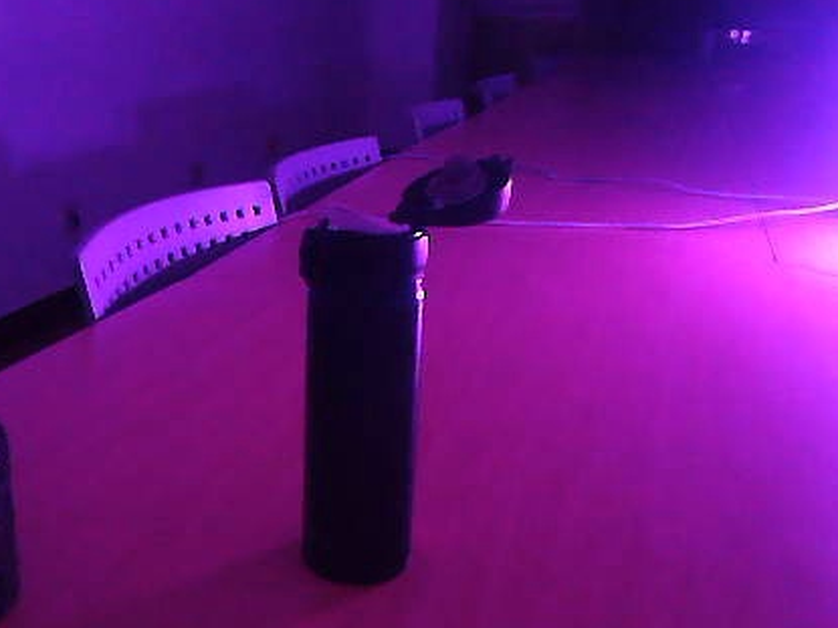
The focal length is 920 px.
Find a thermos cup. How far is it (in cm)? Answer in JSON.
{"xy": [360, 404], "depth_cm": 49.2}
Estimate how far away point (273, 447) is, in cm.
69.6
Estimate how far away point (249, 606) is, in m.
0.509
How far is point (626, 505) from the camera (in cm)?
61.8
